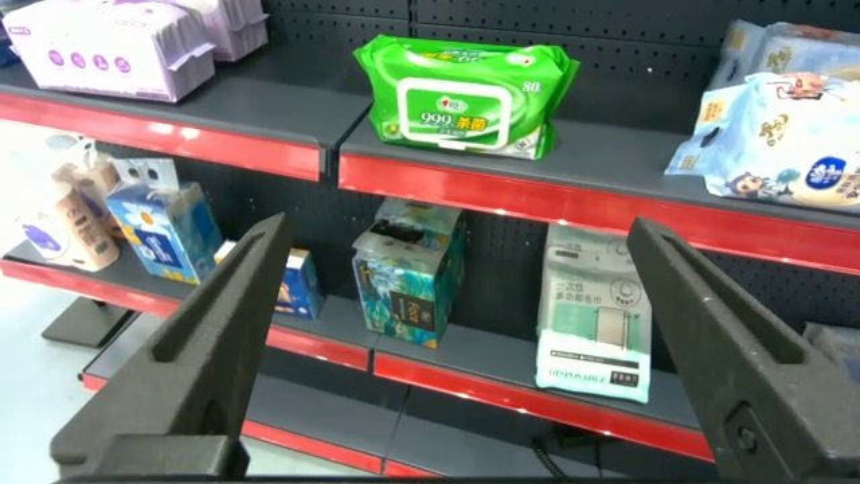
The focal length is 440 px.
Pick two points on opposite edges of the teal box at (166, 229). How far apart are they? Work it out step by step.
True size: about 15.7 cm
Endpoints: (134, 249), (207, 206)
Size in the image = sqrt((207 - 134)^2 + (249 - 206)^2) = 85 px
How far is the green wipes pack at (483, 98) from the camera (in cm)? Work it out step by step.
True size: about 18.4 cm
Endpoints: (374, 91), (558, 103)
Size in the image = sqrt((558 - 374)^2 + (103 - 91)^2) = 184 px
Depth = focal length * true size / size in the image = 440 * 18.4 / 184 = 44.0 cm
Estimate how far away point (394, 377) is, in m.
0.736
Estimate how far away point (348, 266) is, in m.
0.874
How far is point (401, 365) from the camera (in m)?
0.731
